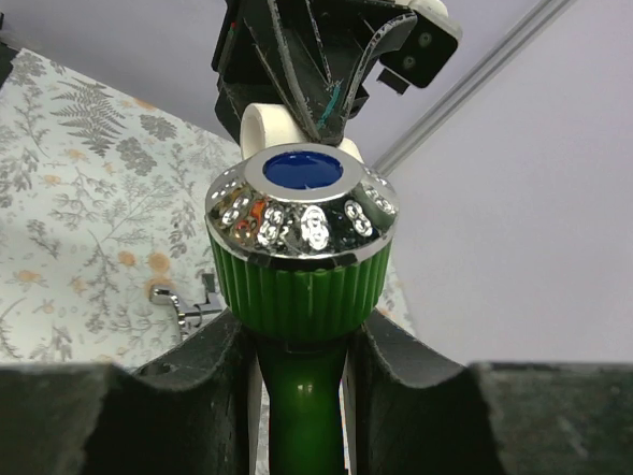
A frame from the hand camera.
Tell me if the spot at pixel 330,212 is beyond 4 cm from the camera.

Yes

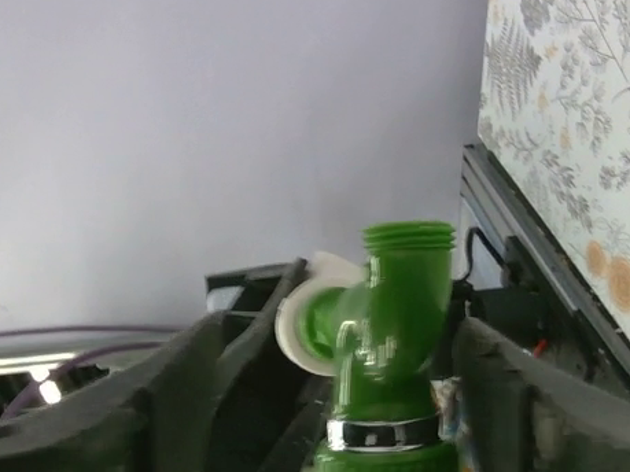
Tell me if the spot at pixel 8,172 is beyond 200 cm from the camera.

No

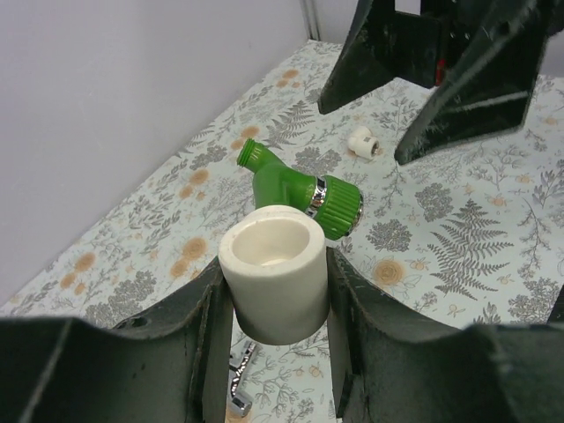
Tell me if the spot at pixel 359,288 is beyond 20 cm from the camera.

No

